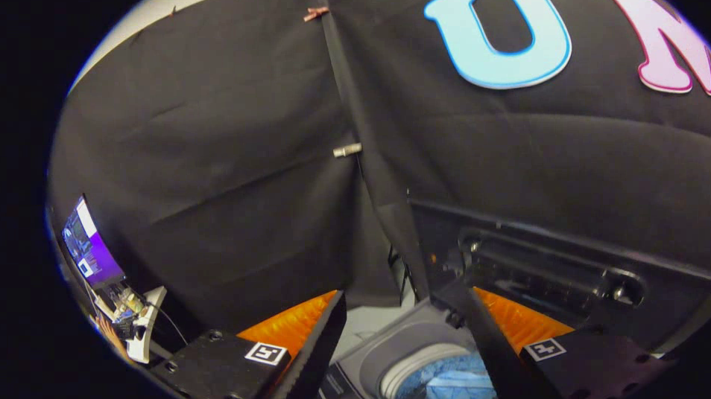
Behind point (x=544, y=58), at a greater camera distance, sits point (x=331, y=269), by 77cm.
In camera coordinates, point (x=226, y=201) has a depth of 79cm.
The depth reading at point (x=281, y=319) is 11cm.
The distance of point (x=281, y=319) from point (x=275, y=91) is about 89cm.
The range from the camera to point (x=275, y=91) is 79cm.
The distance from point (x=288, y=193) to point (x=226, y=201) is 24cm.
